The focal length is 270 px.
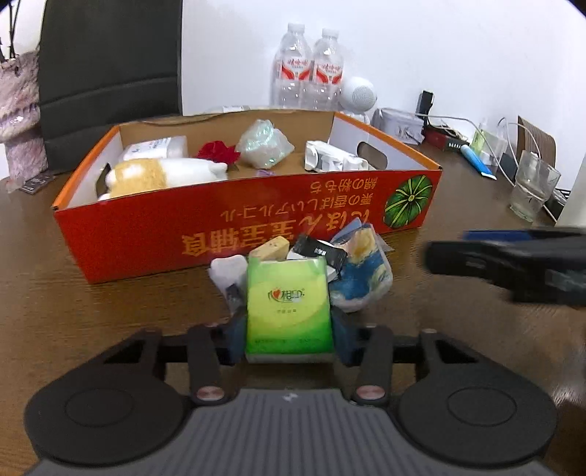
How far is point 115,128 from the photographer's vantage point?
273 millimetres

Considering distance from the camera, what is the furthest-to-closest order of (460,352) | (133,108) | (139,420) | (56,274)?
(133,108) → (56,274) → (460,352) → (139,420)

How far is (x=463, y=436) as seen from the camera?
0.038 metres

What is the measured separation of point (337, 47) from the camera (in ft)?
1.409

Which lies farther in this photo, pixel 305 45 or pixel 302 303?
pixel 305 45

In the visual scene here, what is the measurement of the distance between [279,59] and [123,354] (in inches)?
20.40

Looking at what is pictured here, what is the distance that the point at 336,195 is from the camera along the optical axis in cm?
20.4

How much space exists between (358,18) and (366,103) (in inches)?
8.20

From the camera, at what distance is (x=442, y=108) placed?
0.620 metres

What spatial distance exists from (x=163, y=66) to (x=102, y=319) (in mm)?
356

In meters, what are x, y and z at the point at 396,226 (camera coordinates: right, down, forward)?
(0.103, -0.021, 0.258)

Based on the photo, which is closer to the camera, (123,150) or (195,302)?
(195,302)

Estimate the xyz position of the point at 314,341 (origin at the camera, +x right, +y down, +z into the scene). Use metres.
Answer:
(0.011, 0.049, 0.138)

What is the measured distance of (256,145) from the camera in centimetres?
31.9

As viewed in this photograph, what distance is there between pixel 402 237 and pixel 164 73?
0.393 m

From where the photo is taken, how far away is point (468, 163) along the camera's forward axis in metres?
0.538

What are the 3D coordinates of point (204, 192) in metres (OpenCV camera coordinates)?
(-0.055, -0.034, 0.162)

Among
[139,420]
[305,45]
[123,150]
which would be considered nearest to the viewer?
[139,420]

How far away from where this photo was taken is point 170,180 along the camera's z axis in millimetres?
224

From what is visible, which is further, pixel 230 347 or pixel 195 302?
pixel 195 302

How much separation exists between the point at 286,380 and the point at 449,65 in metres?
0.817

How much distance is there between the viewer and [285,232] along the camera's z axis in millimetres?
210

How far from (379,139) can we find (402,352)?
28.9 centimetres
